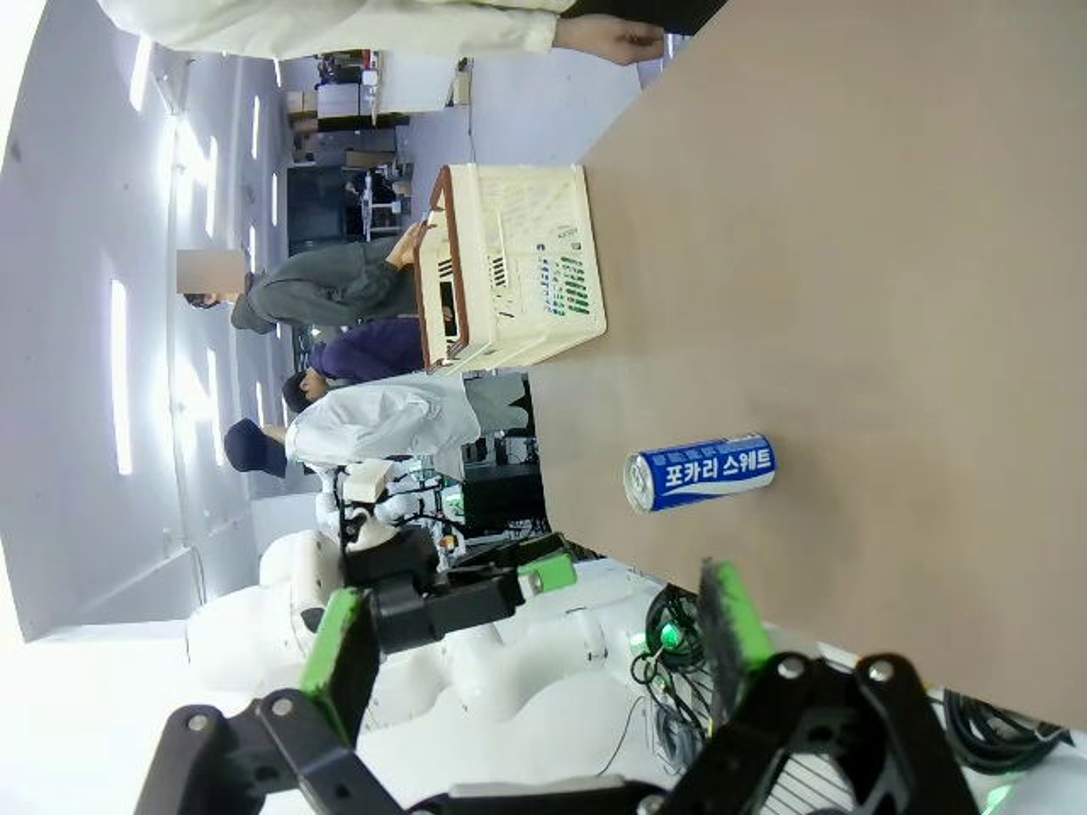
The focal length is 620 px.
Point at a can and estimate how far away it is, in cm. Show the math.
Pixel: (700, 472)
Opposite edges: (696, 444), (704, 500)
Apparent size = sqrt((704 - 696)^2 + (500 - 444)^2) = 57 px
Physical size ≈ 4.8 cm
Depth = focal length * physical size / apparent size = 620 * 4.8 / 57 = 52.2 cm
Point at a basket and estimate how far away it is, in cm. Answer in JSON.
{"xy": [508, 262], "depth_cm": 78.9}
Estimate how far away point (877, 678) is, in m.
0.09
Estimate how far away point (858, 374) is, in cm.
41.5
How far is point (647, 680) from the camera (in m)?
0.93
